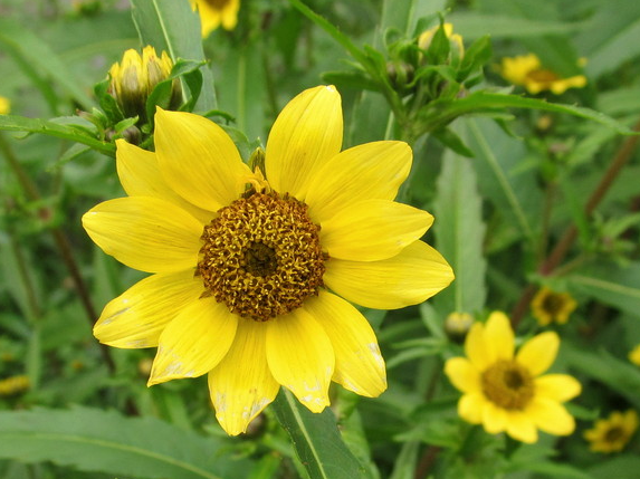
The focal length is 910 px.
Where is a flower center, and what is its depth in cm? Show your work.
Position in the image: (263, 256)
Edges: (228, 308), (298, 201)
Size in the image = √((298 − 228)² + (308 − 201)²) = 128 px
Physical size ≈ 1.7 cm
Depth = focal length × physical size / size in the image = 910 × 1.7 / 128 = 12.1 cm
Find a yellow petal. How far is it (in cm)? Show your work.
Position in the image: (391, 278)
Edges: (325, 284), (452, 271)
Size in the image = √((452 − 325)² + (284 − 271)²) = 128 px
Physical size ≈ 1.7 cm
Depth = focal length × physical size / size in the image = 910 × 1.7 / 128 = 12.1 cm
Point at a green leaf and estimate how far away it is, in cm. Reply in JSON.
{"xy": [79, 444], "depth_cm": 16.9}
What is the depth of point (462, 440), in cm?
18.4
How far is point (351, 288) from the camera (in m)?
0.124
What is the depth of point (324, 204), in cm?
12.4
